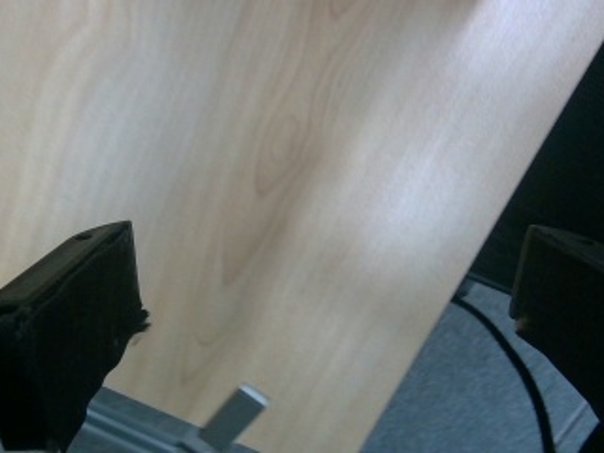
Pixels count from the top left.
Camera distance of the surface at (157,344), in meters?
about 0.251 m
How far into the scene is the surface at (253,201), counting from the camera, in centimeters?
about 23.0 cm
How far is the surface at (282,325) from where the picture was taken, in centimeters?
about 24.6 cm
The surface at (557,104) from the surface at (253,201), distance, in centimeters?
about 16.7 cm
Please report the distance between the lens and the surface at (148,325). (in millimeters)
about 248 mm
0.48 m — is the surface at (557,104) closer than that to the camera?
yes
